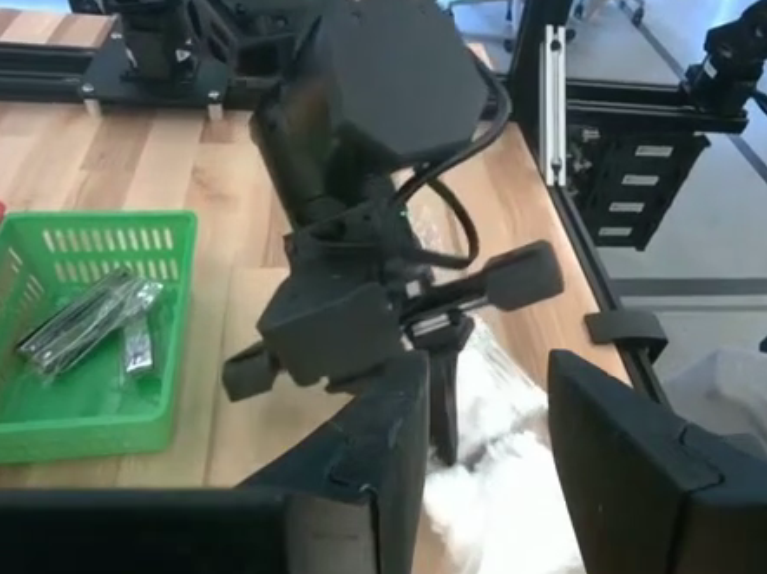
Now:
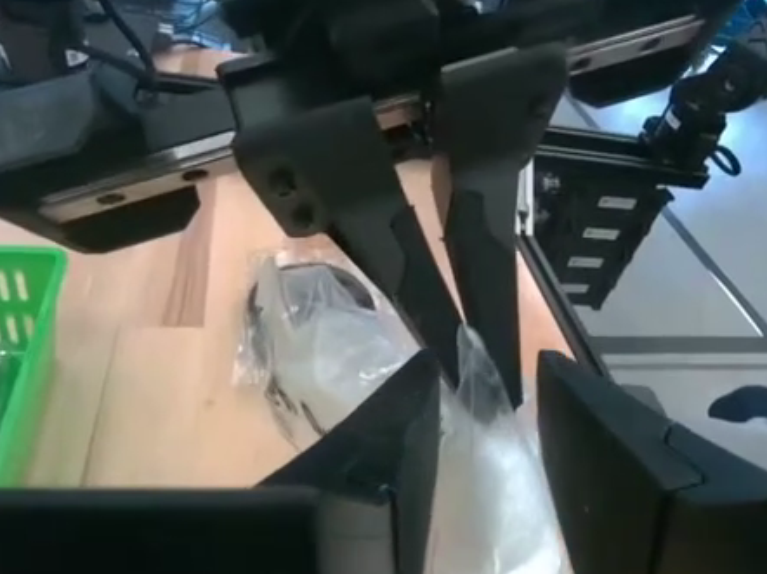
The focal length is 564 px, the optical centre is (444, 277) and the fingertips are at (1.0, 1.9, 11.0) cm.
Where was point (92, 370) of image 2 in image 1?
[217, 297]
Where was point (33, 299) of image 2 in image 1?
[177, 247]
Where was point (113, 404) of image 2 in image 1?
[233, 321]
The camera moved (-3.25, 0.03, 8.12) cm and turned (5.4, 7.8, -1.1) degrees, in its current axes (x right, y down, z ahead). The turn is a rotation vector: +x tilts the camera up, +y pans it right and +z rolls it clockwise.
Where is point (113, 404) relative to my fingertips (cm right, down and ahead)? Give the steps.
In image 1: (233, 321)
Lens distortion: small
Corrected for the turn = (233, 321) rotated by (-5.4, -7.8, 1.1) degrees = (135, 375)
Shift in y = 375 - 404 = -29 px
Pixels from centre = 375 - 277 = 98 px
Depth = (focal length * move down - pixels from centre * move ahead) / shift = (564 * 0.03 - 98 * 8.12) / (-29) = (16.92 - 795.76) / (-29) = -778.84 / (-29) = 26.9 cm
Right of the camera ≈ -16.0 cm
Down from the camera ≈ 6.2 cm
From the fingertips = (right, down, depth) - fingertips = (-16.0, 6.2, 26.9) - (1.0, 1.9, 11.0) = (-17.0, 4.3, 15.9) cm
Between the fingers? no
